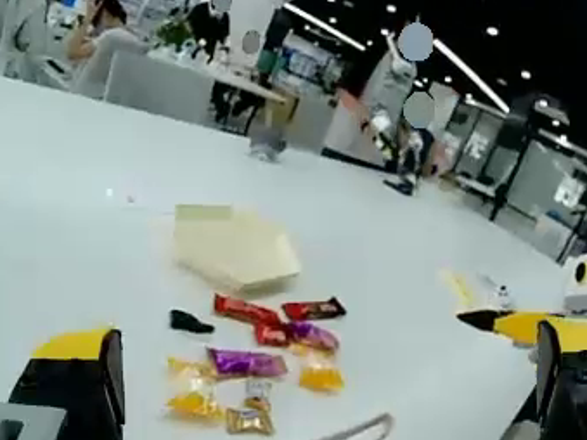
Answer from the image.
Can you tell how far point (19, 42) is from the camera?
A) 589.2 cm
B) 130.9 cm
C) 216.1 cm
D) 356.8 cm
B
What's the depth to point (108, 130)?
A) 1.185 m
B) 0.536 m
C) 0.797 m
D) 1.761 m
C
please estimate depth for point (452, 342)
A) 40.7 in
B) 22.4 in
B
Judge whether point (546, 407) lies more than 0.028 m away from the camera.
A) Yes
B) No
A
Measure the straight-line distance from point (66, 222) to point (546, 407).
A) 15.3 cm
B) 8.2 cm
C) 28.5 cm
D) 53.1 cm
D
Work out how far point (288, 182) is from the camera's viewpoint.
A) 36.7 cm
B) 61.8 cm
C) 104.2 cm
C
